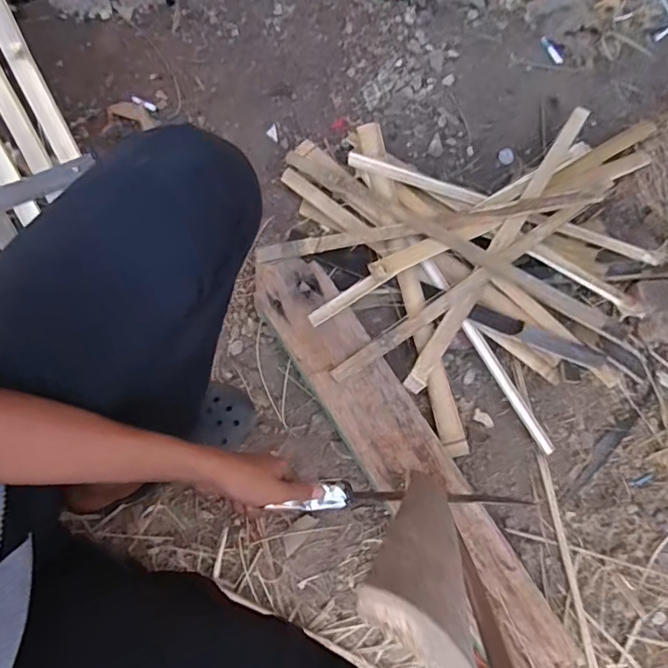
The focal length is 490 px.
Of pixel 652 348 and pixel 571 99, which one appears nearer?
pixel 652 348

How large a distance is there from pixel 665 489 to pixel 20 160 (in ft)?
3.435

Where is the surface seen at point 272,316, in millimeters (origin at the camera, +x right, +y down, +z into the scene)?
(-91, -24, 723)

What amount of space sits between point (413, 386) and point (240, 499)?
11.84 inches

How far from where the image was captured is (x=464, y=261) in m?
0.772

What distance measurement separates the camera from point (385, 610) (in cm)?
17.6

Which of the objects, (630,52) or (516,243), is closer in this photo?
(516,243)

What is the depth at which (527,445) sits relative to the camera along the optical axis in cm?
75.2

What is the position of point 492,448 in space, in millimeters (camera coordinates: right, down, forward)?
(240, 177, 748)

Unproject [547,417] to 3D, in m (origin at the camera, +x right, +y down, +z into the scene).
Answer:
(0.327, 0.131, 0.767)

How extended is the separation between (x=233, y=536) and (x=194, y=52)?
2.654ft

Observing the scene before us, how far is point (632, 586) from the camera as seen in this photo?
0.706 metres

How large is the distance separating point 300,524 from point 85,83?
81.7 centimetres

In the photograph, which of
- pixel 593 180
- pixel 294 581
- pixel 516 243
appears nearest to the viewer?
pixel 294 581

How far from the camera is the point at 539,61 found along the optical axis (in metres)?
0.909

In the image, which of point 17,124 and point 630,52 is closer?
point 17,124

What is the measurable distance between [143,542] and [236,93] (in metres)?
0.736

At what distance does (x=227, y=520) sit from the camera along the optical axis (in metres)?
0.693

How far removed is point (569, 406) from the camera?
773mm

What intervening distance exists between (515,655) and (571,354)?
0.415 meters

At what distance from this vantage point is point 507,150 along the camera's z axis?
0.885m

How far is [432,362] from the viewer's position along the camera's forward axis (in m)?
0.715

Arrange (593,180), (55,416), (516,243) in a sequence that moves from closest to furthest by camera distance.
(55,416) < (516,243) < (593,180)
